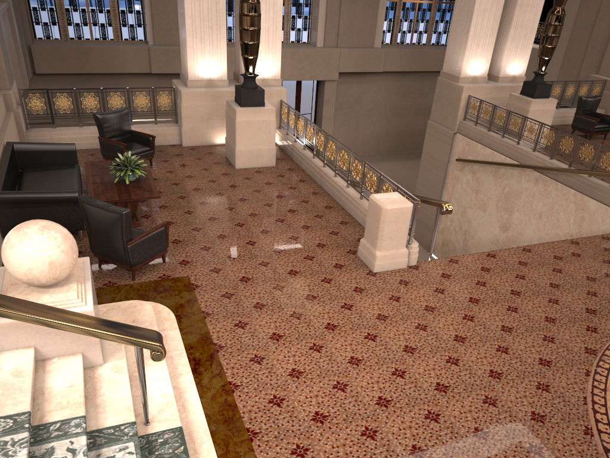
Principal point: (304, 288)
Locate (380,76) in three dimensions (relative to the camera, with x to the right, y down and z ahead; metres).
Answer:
(2.62, -7.32, 18.07)

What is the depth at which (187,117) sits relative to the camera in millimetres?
9341

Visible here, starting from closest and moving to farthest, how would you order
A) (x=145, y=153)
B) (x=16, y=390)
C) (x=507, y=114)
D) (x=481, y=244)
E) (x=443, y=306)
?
(x=16, y=390) < (x=443, y=306) < (x=145, y=153) < (x=507, y=114) < (x=481, y=244)

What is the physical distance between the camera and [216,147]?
963 cm

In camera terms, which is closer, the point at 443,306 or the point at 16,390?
the point at 16,390

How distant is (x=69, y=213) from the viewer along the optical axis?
6.04m

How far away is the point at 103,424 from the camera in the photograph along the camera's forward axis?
3.54 meters

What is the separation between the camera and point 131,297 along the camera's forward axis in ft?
17.6

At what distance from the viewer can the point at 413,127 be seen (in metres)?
19.6

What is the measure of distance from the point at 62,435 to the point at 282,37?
52.5ft

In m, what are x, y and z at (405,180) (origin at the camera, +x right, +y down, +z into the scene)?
(3.35, -3.61, 17.40)

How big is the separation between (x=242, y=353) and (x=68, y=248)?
1.72 metres

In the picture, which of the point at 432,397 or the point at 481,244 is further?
the point at 481,244

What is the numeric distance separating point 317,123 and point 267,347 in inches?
572

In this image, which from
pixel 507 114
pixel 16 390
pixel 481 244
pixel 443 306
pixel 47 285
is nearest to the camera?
pixel 16 390

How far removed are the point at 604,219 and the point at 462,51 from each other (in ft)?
16.2

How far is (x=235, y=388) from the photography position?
14.2 ft

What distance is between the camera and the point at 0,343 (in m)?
3.64

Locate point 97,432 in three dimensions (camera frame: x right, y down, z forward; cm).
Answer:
(-137, 95, 348)

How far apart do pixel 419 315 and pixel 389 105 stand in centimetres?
1512

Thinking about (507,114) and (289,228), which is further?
(507,114)

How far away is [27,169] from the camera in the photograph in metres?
7.03

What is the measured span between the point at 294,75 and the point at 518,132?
27.9 feet
